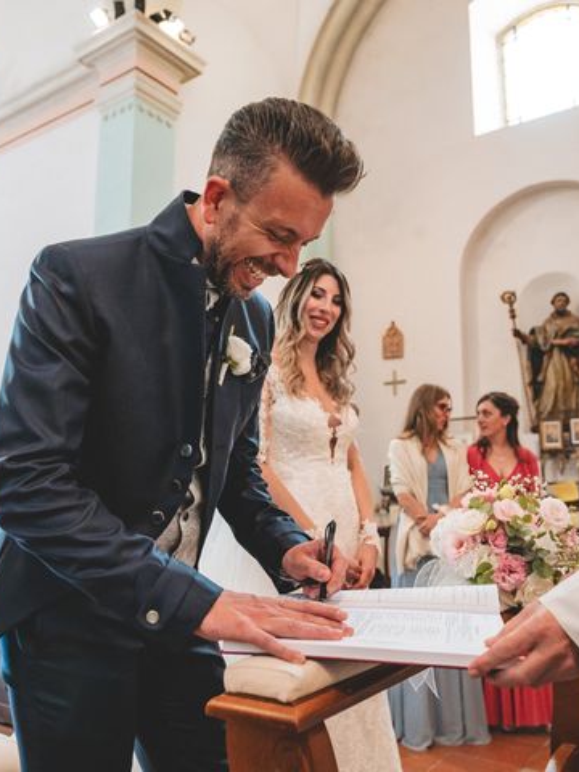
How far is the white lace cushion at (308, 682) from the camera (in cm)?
88.7
